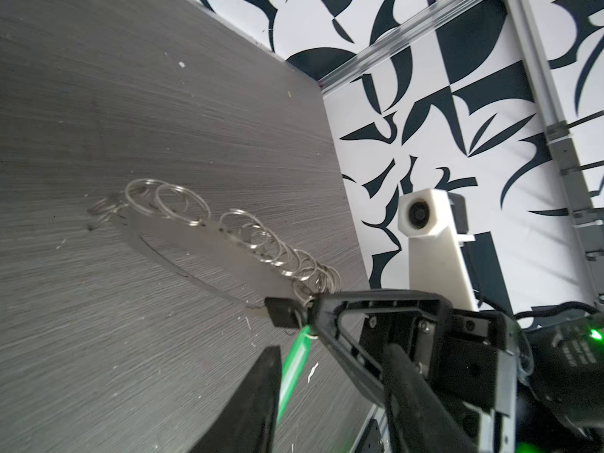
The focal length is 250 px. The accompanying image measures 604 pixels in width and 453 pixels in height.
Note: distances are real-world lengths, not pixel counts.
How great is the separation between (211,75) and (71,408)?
14.91 inches

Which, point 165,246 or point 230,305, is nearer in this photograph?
point 165,246

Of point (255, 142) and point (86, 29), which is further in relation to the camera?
point (255, 142)

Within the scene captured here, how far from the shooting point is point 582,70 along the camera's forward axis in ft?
1.336

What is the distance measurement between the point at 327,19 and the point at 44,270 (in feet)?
1.917

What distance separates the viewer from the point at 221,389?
0.980 feet

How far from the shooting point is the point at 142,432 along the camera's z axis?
0.241m

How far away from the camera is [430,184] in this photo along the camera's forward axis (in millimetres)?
587

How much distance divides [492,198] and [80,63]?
2.254 feet

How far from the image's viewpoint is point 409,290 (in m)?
0.148

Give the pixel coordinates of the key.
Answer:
(282, 312)

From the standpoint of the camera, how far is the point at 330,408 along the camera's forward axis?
1.398 ft

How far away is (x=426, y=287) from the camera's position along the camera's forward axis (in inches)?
7.14

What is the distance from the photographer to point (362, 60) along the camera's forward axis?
2.089 feet

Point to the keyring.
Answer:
(199, 221)

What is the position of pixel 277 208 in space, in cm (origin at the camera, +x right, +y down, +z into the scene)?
(-3.8, -2.9, 43.5)

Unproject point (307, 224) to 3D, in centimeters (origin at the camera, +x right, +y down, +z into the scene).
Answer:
(1.4, -0.5, 49.3)

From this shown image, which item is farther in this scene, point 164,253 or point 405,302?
point 164,253

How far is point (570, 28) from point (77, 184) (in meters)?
0.789
